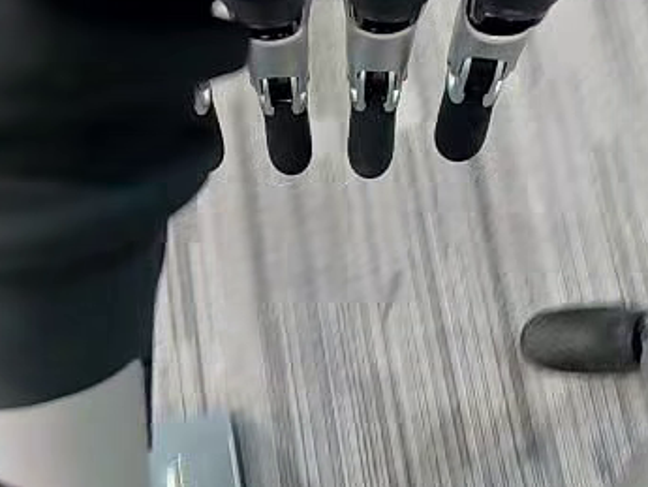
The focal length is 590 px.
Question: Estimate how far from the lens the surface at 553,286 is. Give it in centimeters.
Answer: That's 59.3 cm.

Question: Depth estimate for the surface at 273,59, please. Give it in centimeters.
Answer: It's about 15.1 cm away.

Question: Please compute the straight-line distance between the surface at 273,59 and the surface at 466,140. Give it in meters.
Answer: 0.065 m

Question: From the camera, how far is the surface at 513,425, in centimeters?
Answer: 58.8 cm from the camera.

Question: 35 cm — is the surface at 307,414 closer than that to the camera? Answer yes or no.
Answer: no

